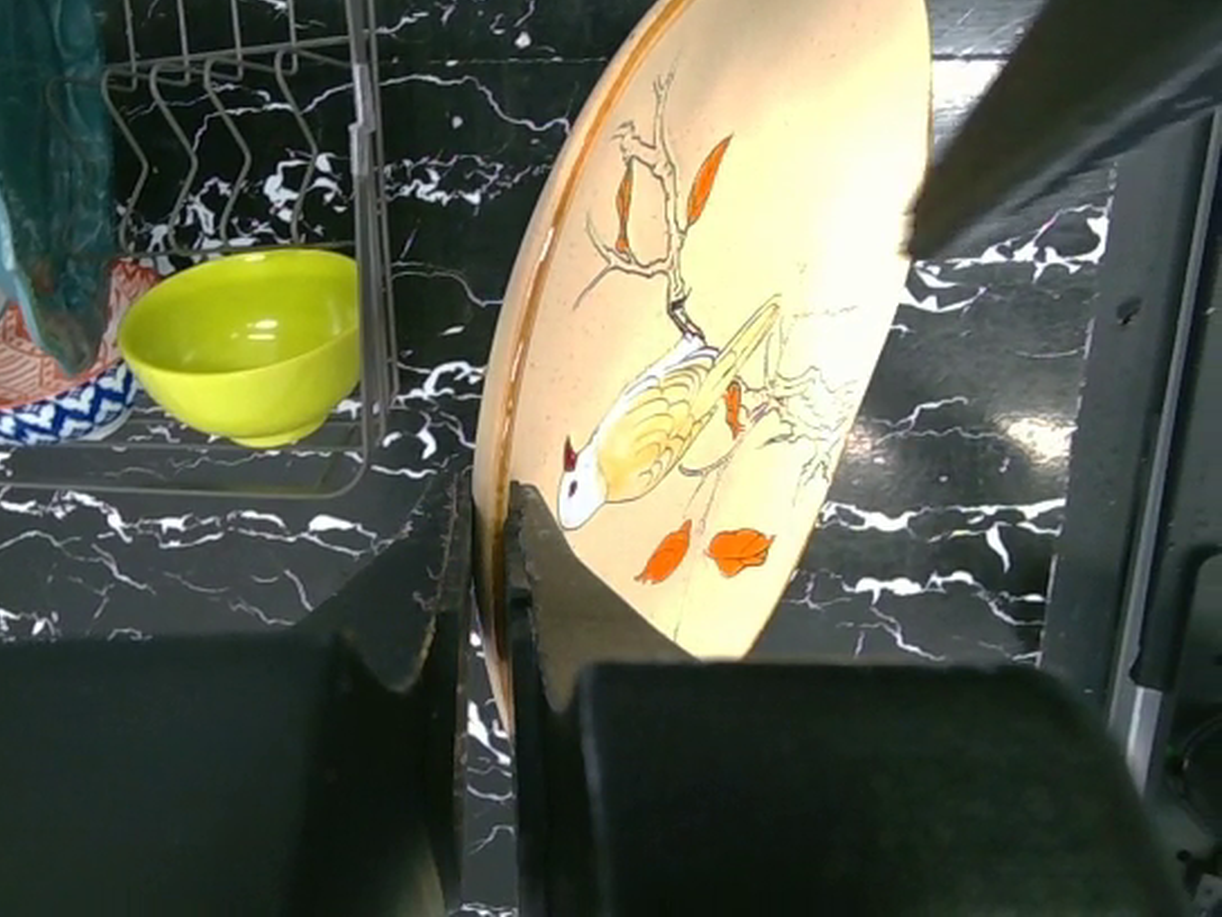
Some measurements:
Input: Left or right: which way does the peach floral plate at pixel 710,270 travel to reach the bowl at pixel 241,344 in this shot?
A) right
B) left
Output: B
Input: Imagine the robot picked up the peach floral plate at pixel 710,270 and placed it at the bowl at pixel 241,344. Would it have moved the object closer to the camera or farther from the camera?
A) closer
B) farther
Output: B
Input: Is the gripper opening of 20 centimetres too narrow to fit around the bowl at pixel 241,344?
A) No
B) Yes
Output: A
